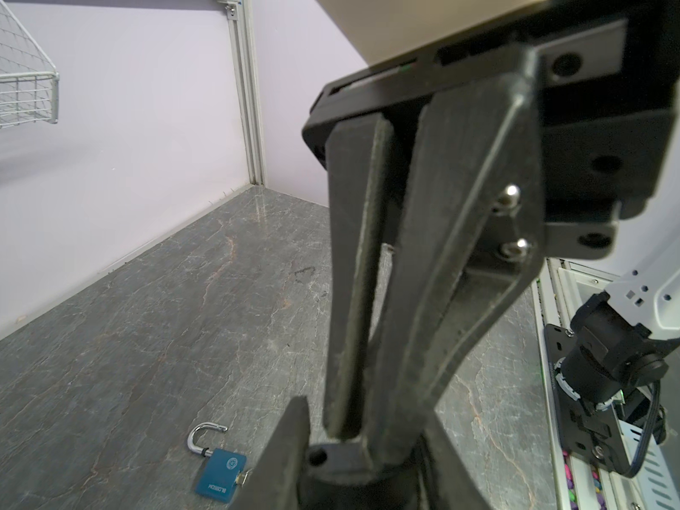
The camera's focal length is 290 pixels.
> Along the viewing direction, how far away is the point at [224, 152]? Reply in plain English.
About 0.734 m.
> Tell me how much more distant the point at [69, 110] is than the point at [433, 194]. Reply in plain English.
The point at [69, 110] is 0.384 m farther back.
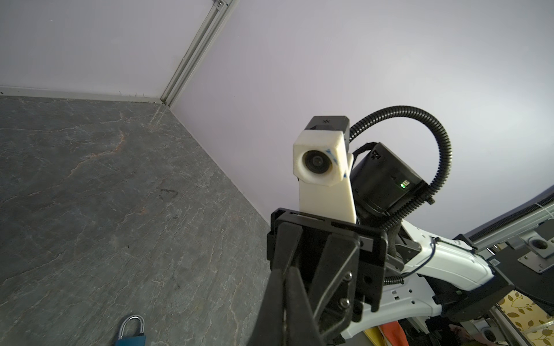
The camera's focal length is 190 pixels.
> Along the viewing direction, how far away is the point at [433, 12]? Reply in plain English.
About 0.507 m.
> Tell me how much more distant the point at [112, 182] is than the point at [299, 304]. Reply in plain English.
The point at [112, 182] is 0.331 m farther back.
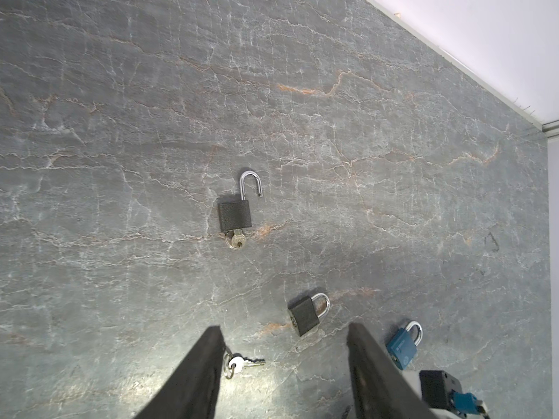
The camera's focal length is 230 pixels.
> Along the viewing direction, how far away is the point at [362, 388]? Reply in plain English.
About 0.080 m.
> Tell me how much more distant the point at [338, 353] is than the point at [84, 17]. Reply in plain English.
The point at [338, 353] is 0.077 m farther back.
